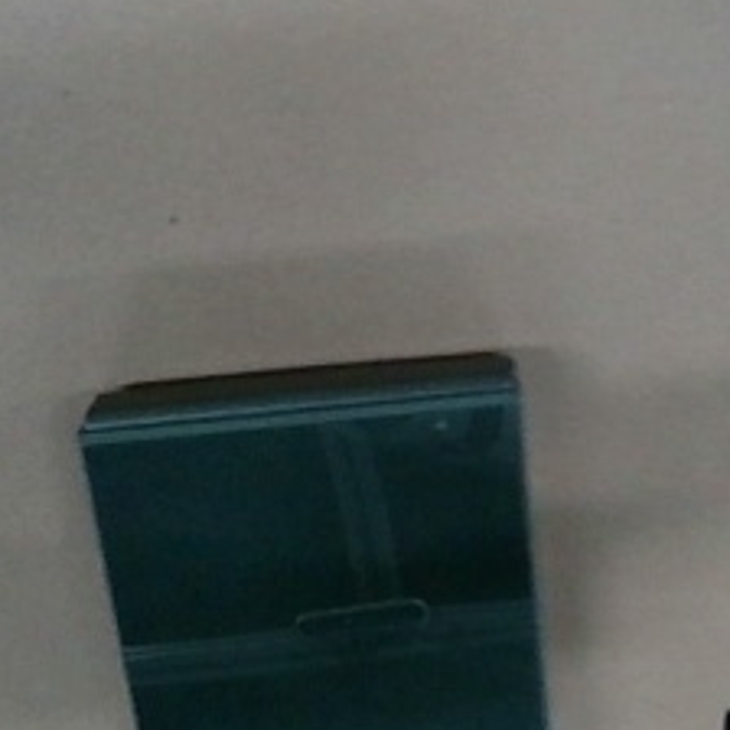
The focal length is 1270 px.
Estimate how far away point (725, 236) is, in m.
0.208
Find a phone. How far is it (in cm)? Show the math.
Position in the image: (327, 594)
Edge pixels: (116, 622), (534, 583)
Size in the image = √((534 - 116)² + (622 - 583)²) = 420 px
Actual size ≈ 7.0 cm
Depth = focal length × actual size / size in the image = 1270 × 7.0 / 420 = 21.2 cm
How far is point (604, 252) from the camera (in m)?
0.209
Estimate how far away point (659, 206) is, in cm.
20.7
